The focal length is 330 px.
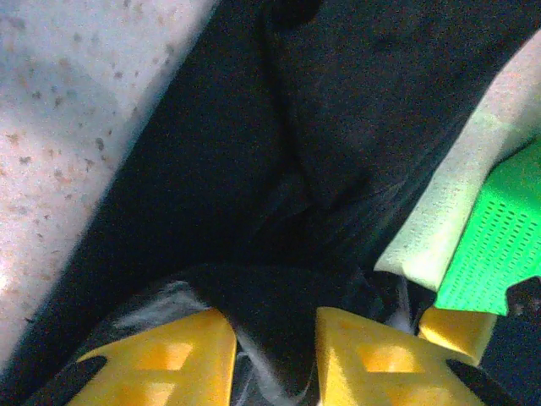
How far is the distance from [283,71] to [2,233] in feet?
0.369

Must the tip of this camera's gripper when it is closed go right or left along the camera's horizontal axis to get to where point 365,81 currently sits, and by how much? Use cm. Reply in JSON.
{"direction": "right", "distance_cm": 4.8}

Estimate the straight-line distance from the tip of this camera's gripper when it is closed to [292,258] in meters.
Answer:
0.105

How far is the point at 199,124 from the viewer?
12.1cm

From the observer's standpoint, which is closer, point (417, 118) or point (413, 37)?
point (413, 37)

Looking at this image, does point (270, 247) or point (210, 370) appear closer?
point (210, 370)

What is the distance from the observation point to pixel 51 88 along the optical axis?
0.089m

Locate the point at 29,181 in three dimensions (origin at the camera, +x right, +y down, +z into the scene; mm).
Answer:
(-71, -6, 96)

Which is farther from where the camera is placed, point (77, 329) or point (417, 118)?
point (417, 118)

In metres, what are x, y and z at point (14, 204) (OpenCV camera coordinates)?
(-0.075, 0.001, 0.096)

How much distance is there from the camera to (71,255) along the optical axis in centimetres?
11.3

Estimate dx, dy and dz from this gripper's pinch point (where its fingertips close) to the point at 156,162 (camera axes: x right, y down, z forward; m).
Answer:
(-0.042, -0.048, 0.023)

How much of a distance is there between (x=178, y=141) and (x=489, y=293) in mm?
475

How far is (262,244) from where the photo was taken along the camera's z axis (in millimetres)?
173

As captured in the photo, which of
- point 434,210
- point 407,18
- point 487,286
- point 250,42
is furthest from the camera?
point 487,286

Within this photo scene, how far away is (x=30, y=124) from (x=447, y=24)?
22.2cm

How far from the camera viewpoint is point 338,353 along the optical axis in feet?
0.214

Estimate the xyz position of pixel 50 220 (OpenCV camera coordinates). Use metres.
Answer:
(-0.070, 0.006, 0.104)

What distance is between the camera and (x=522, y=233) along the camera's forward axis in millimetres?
375

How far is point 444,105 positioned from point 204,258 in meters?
0.199

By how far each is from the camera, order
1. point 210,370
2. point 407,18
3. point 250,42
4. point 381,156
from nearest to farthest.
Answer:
point 210,370, point 250,42, point 407,18, point 381,156

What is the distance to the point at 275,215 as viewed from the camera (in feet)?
0.557

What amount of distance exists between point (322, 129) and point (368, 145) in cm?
4.4

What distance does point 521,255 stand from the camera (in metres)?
0.384

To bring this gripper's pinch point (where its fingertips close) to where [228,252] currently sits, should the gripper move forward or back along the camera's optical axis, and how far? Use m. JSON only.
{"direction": "forward", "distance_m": 0.067}

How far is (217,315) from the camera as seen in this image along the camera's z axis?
3.22 inches

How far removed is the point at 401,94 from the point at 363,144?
39 millimetres
